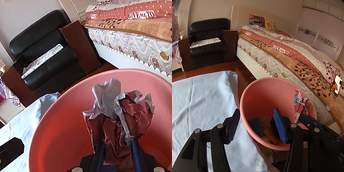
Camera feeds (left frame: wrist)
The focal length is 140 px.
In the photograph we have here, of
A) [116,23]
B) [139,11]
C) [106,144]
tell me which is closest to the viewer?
[106,144]

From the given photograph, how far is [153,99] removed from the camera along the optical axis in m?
0.20

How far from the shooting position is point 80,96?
0.26 metres

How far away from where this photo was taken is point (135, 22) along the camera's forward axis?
532 millimetres

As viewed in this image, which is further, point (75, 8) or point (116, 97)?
point (75, 8)

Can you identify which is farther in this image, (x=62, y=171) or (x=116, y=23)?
(x=116, y=23)

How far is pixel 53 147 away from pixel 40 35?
5.504 ft

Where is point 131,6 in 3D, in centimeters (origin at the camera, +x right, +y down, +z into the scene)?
(18.8, -38.0, 56.6)

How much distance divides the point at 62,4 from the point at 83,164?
6.324 feet

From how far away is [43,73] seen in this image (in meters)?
1.29

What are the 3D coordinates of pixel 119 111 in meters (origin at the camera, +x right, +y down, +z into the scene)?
(0.030, 0.024, 0.126)

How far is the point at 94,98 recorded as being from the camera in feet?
0.85

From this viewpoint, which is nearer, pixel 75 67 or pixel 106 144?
pixel 106 144

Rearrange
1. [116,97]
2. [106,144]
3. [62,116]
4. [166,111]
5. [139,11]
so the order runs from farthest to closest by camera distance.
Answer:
[139,11]
[62,116]
[166,111]
[116,97]
[106,144]

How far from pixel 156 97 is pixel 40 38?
5.654 feet

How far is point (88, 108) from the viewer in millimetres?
265

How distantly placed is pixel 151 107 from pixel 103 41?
0.96 m

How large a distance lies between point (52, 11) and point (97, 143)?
199.3 cm

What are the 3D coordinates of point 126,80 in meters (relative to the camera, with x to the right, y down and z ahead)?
(0.066, -0.009, 0.224)

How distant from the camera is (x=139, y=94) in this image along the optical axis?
0.425 ft

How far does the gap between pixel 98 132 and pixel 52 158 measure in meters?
0.14

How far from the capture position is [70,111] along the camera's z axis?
0.855 feet

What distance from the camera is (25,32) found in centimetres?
163.7
